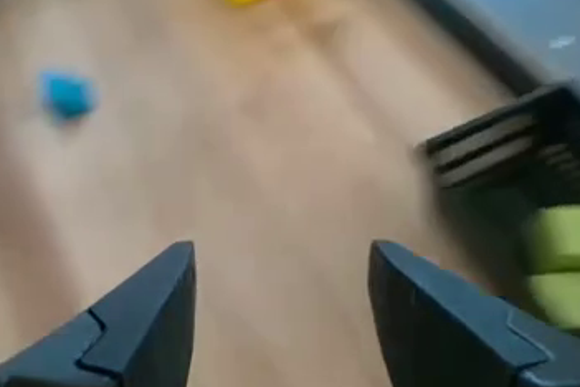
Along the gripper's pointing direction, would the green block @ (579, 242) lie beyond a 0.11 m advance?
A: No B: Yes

B: Yes

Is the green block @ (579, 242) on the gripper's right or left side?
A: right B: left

A: right

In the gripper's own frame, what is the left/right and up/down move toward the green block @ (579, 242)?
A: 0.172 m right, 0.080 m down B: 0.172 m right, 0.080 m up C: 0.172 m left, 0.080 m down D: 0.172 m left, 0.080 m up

A: 0.172 m right, 0.080 m down

